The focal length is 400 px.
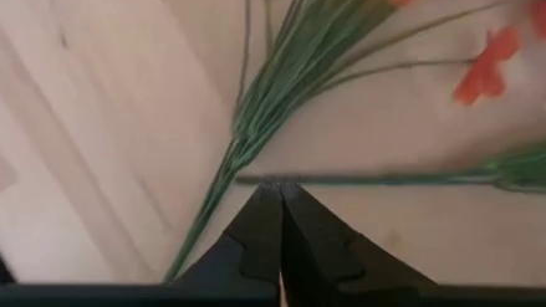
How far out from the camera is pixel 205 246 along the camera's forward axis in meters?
0.245

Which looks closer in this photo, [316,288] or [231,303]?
[231,303]

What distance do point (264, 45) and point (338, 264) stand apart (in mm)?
167

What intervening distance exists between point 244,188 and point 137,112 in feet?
0.251

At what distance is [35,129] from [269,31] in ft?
0.512

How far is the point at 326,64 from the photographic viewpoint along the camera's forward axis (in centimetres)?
20.9

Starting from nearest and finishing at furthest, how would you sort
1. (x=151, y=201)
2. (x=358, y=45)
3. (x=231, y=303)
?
(x=231, y=303)
(x=358, y=45)
(x=151, y=201)

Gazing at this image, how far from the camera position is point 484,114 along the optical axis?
0.703ft

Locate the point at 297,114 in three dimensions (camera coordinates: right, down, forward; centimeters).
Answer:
(1.3, -2.1, 22.1)

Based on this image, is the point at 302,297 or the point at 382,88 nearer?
the point at 302,297

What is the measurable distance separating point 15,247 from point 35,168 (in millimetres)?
60

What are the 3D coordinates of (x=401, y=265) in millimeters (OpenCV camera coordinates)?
(19, 17, 64)

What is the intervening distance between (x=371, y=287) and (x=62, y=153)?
9.15 inches

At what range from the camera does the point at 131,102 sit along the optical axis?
228 mm

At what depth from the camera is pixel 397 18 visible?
206 mm

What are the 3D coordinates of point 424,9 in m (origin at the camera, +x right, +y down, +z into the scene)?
(0.075, -0.072, 0.203)

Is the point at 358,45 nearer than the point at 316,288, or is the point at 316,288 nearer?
the point at 316,288

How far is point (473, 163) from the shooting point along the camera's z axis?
221mm

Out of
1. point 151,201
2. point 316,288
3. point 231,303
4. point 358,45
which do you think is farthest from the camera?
point 151,201

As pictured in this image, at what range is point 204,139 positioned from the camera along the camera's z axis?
0.229m

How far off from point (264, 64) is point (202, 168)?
70mm

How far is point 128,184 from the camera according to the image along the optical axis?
24.0 centimetres

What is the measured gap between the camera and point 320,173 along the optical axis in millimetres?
228
